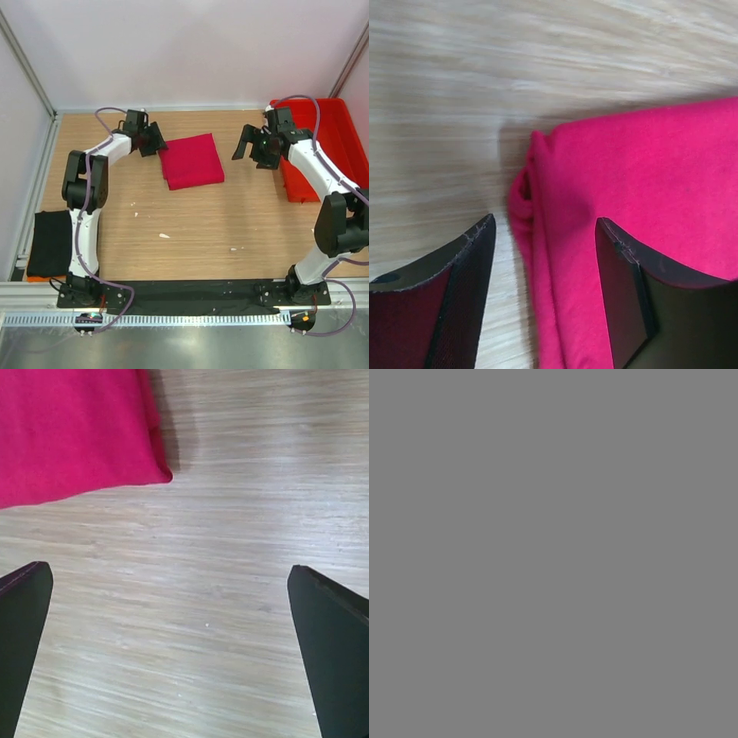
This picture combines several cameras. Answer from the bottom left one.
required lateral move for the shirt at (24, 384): left
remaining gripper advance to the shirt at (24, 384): 17.3 cm
